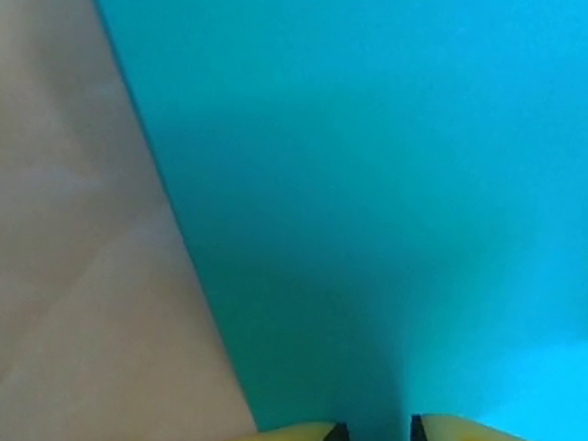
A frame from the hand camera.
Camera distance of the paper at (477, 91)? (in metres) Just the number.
0.087
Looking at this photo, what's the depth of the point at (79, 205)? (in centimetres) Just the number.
7.0
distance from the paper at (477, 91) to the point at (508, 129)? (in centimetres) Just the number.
0.8
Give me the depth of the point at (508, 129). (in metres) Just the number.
0.090
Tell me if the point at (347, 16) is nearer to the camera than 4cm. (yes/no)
no
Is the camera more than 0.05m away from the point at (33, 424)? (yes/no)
yes
